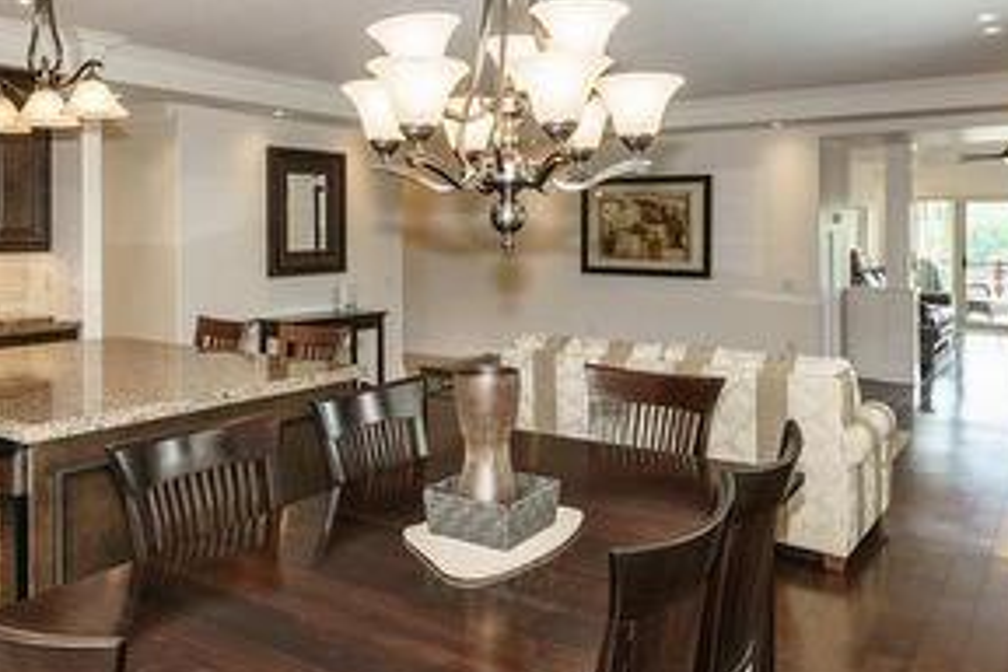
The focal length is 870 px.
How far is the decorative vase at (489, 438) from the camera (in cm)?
196.4
